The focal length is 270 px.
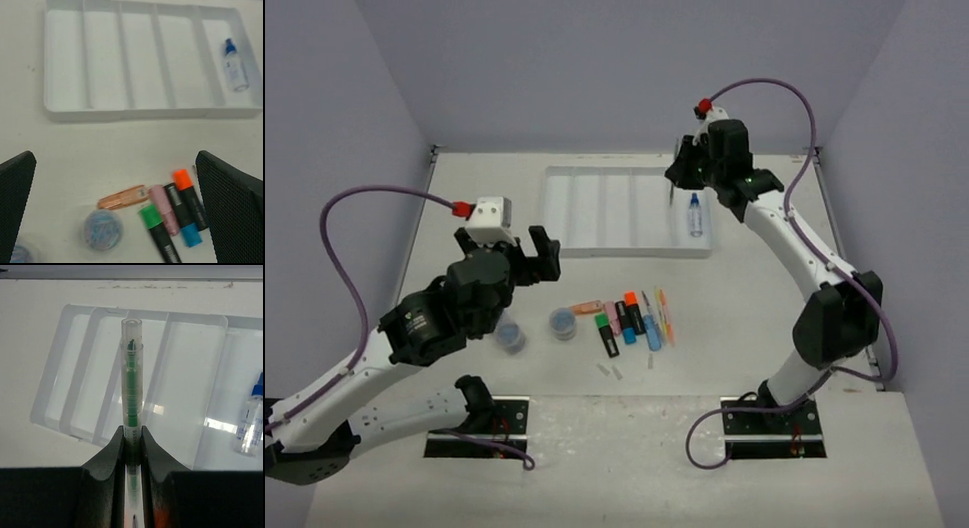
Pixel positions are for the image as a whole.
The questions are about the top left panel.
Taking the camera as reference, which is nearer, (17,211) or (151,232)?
(17,211)

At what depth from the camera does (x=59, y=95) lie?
49.3cm

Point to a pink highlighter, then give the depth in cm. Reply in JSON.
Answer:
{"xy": [161, 201], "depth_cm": 45.0}

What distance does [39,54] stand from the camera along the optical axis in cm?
52.0

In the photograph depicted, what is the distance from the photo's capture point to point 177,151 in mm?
505

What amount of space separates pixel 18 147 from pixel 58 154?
0.217ft

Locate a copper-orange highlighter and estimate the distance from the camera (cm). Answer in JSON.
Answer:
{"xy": [123, 197], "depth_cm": 44.1}

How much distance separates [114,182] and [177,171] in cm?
11.2

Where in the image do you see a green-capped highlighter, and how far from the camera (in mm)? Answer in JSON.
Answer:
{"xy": [161, 239], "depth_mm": 426}

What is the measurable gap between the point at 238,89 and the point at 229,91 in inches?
0.77

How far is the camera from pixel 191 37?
24.15 inches

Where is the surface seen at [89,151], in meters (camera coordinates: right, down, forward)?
(-0.074, 0.035, 0.469)

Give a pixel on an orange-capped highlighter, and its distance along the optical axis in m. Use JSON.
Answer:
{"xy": [188, 197], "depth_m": 0.461}

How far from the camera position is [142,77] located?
0.543 meters

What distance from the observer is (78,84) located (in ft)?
1.674

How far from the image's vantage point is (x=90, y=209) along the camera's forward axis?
1.424 ft

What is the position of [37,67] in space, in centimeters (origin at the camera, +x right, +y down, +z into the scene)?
(-18.1, -12.1, 50.8)

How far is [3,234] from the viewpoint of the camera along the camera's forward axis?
11.0 cm

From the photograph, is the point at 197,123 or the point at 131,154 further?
the point at 197,123

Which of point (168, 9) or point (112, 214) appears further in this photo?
point (168, 9)

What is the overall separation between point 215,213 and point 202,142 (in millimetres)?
417
